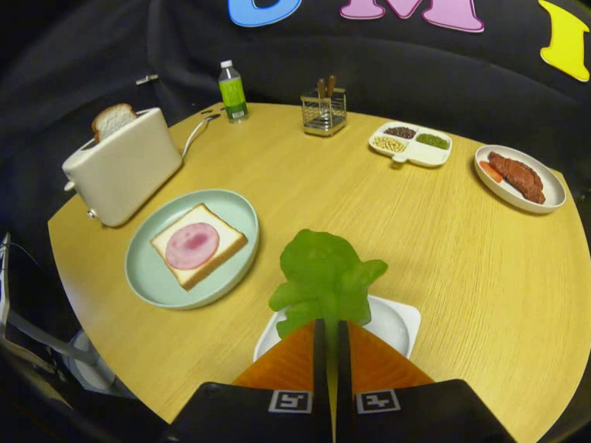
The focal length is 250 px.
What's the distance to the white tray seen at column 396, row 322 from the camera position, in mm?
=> about 202 millimeters
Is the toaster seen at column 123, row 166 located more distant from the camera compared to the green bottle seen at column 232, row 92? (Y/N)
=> N
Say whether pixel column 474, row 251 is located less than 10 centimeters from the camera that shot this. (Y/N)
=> N
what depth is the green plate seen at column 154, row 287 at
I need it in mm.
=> about 278 millimeters
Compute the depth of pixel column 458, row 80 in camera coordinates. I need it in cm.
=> about 40.5 centimeters
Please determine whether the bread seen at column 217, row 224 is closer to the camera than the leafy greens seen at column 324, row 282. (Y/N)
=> N
